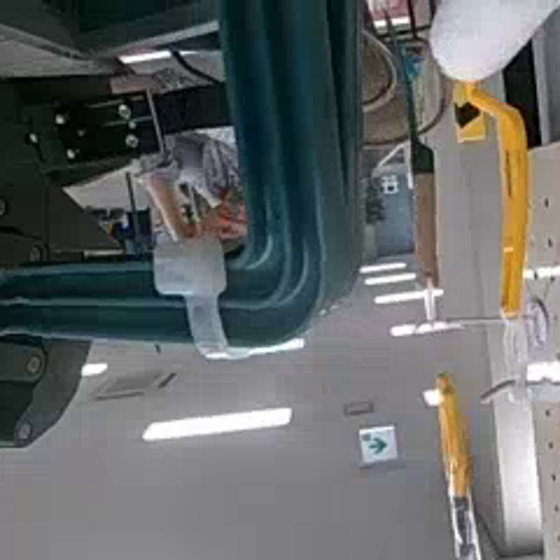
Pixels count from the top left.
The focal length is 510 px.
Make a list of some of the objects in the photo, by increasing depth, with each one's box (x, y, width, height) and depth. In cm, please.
1. yellow hand tool: [457, 82, 73, 238], 21.4 cm
2. yellow hand tool: [436, 373, 45, 187], 39.8 cm
3. green exit sign: [359, 425, 40, 42], 311.2 cm

